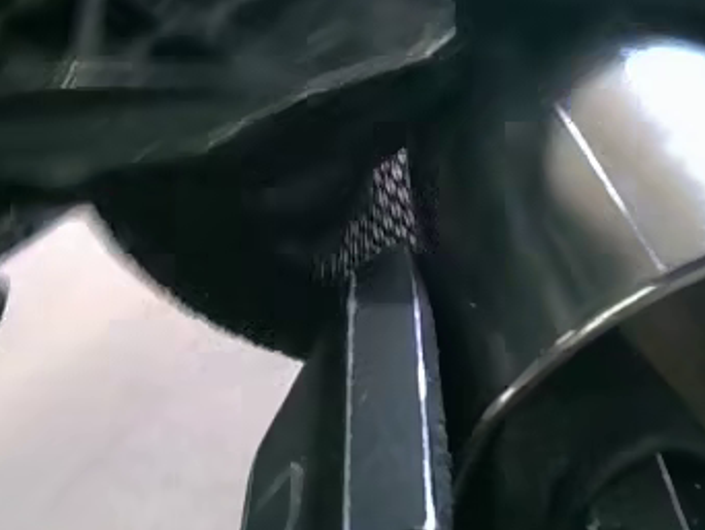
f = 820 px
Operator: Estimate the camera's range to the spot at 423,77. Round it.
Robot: About 8 cm
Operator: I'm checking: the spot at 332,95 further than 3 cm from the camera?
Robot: Yes
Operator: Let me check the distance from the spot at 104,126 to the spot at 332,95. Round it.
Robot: About 3 cm
